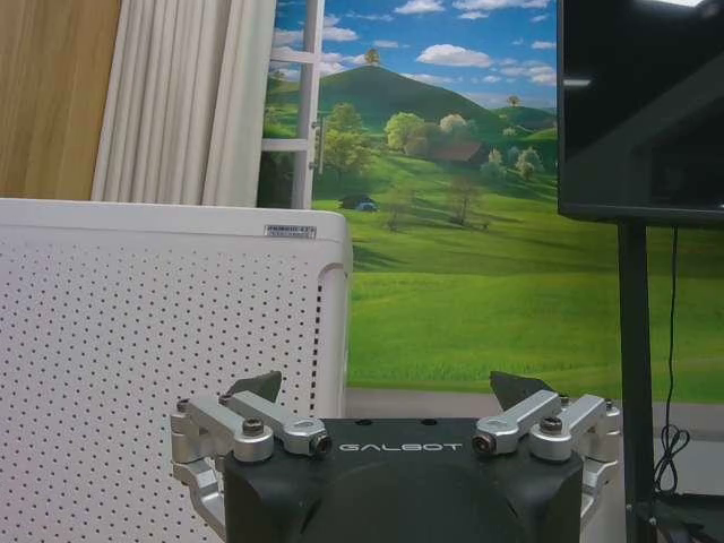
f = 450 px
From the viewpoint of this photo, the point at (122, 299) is 59.8 cm away.
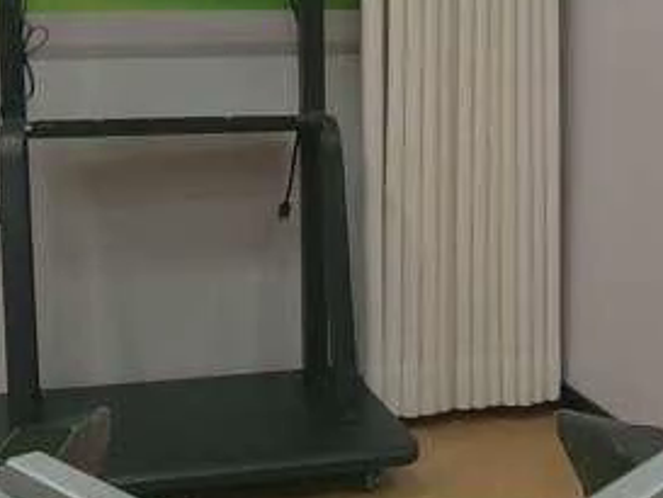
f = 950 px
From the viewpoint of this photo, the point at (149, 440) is 152.7 cm away.
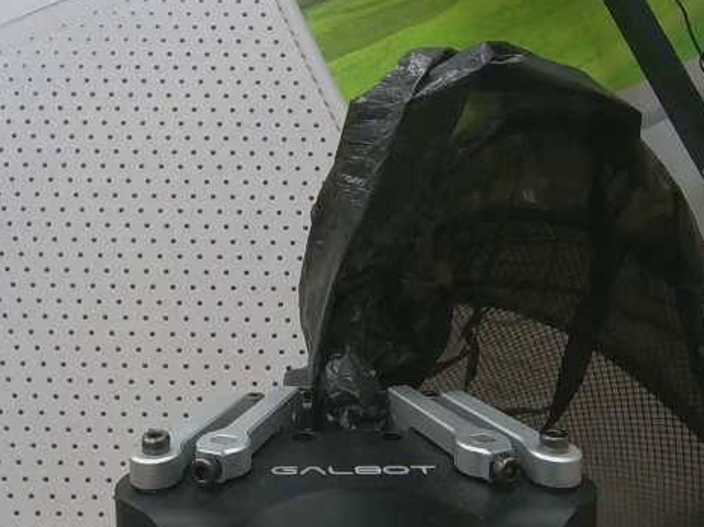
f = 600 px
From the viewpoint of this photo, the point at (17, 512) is 51.0 cm away.
